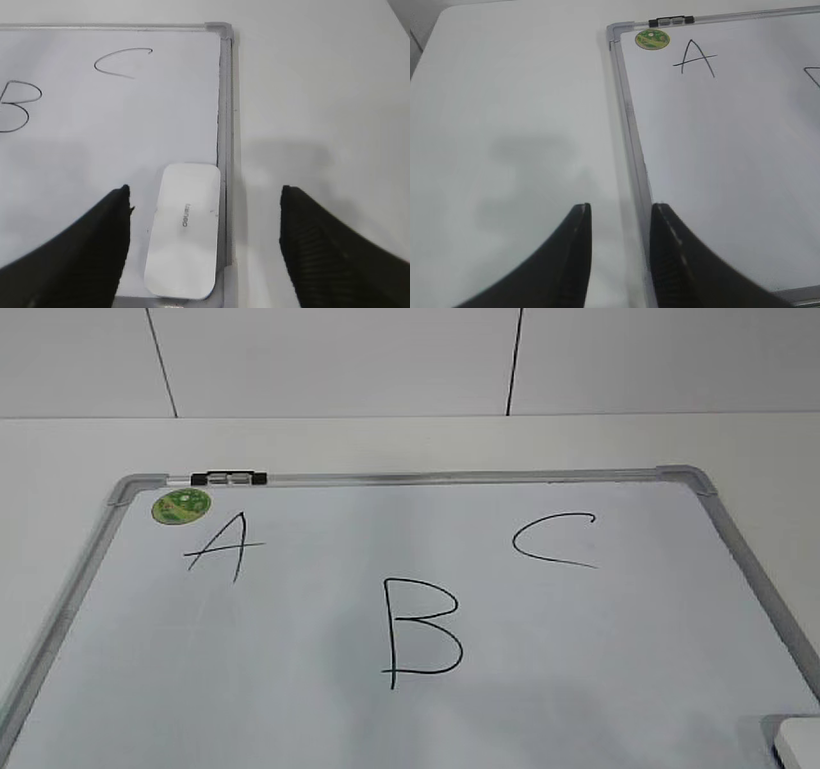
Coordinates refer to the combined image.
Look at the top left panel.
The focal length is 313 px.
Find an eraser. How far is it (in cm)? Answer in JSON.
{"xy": [183, 230], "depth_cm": 29.4}
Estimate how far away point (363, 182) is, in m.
0.369
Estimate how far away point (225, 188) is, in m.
0.364
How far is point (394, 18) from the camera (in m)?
0.583
